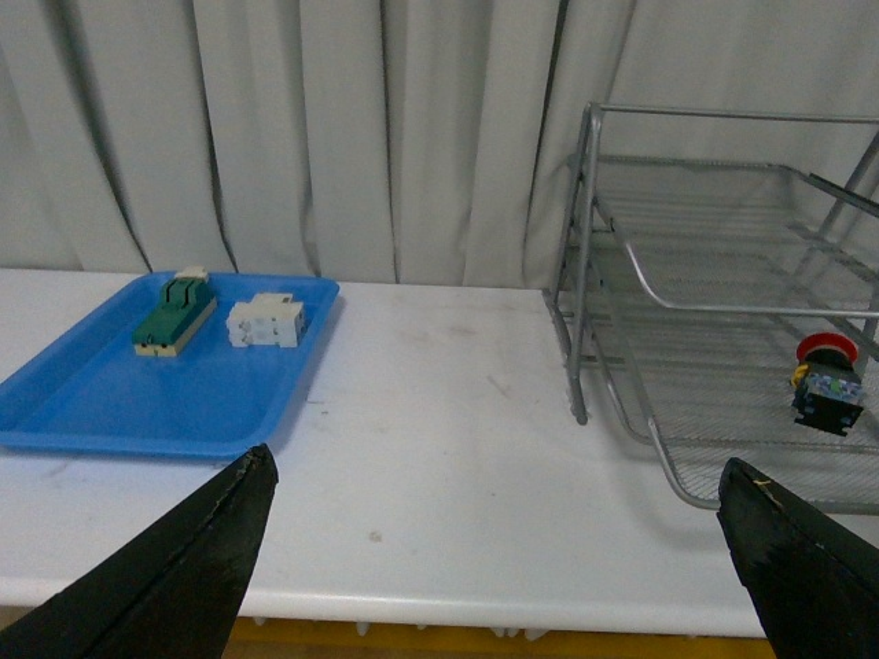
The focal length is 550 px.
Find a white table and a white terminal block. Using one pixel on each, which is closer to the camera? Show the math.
White table: pixel (440, 413), depth: about 52.2 cm
White terminal block: pixel (264, 320), depth: about 60.3 cm
Depths: 52.2 < 60.3
Closer to the camera: white table
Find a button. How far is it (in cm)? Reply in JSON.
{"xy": [827, 343], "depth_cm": 40.6}
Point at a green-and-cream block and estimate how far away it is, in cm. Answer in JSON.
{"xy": [172, 313], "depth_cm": 61.8}
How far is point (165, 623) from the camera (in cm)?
6.8
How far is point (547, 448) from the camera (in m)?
0.484
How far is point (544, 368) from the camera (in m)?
0.593
